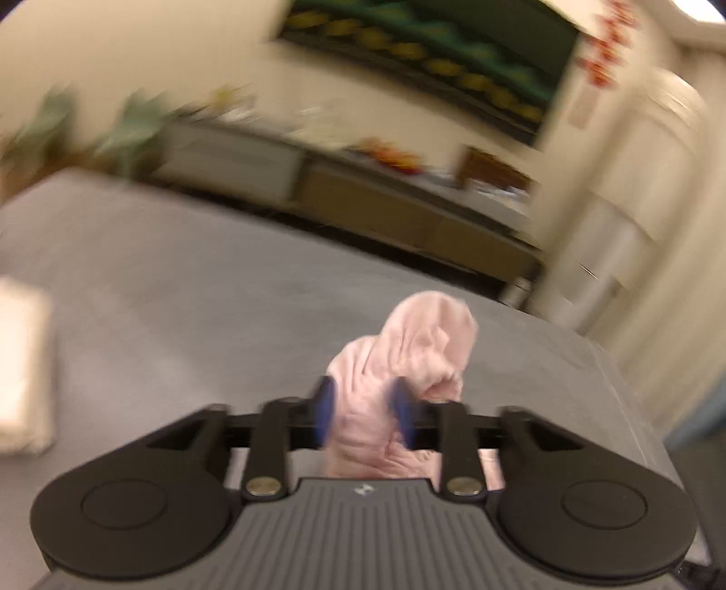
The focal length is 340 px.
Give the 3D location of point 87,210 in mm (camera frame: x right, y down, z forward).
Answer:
(-420, -149, 360)

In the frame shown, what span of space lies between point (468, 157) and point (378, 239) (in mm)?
673

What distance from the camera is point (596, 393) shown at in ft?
1.670

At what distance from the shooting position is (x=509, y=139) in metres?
1.497

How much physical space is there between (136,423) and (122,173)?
60.57 inches

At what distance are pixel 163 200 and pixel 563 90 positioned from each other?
5.847ft

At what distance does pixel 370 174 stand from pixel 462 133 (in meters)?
0.626

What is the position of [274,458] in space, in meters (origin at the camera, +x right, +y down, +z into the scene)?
(-0.021, 0.034, 0.071)

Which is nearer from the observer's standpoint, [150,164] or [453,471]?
[453,471]

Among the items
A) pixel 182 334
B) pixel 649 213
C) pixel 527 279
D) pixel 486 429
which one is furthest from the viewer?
pixel 527 279

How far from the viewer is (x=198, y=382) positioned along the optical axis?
0.840 feet

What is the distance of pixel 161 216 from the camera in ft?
1.397

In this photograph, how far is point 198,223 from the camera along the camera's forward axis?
448 mm

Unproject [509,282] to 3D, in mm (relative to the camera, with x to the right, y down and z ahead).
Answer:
(701, -132, 1560)

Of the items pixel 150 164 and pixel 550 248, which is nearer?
pixel 150 164

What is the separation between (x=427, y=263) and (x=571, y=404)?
1164 mm

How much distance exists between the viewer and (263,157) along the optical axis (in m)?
1.224

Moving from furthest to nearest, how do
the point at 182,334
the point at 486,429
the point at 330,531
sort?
the point at 182,334 > the point at 486,429 > the point at 330,531

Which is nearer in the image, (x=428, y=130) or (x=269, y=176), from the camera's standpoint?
(x=269, y=176)

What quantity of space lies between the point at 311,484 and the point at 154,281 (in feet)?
1.148

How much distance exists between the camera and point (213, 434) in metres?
0.078

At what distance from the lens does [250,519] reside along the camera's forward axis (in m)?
0.051

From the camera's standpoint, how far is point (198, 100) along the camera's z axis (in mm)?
1309
